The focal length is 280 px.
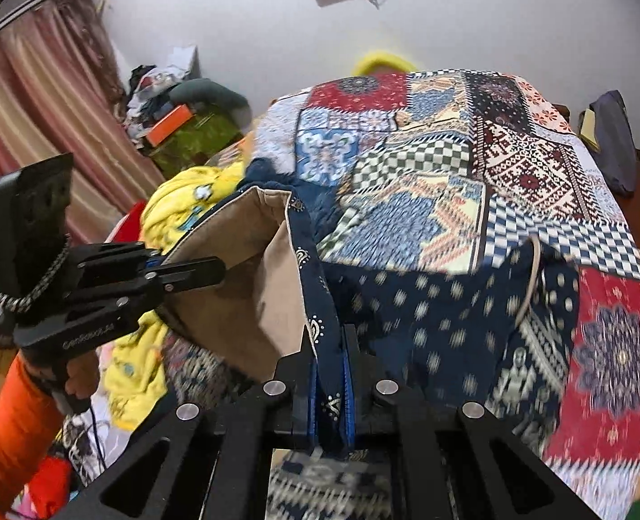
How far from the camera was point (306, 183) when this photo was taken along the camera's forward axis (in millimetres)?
556

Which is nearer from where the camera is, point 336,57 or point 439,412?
point 439,412

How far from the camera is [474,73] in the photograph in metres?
0.481

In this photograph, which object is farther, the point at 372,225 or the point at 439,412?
the point at 372,225

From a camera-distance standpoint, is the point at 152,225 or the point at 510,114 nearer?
the point at 510,114

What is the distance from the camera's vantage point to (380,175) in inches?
17.24

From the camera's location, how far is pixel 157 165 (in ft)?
4.973

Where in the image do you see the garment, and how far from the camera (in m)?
(432,310), 0.223 m

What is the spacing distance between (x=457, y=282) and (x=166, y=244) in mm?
531

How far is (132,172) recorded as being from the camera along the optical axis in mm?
1443

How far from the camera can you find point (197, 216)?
0.502 meters

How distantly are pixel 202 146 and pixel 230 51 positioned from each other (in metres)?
0.600

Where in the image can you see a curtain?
[27, 103]

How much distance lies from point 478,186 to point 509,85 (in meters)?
0.395

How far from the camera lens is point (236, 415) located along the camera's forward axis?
65mm

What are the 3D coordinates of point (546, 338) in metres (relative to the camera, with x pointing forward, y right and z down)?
(0.172, 0.195, 0.067)

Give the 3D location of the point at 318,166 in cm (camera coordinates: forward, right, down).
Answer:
(55.6, -0.4, -19.5)

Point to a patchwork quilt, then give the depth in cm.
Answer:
(468,170), 37.1 cm

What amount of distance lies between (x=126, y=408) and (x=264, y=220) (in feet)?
1.829

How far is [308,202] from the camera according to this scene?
511 millimetres
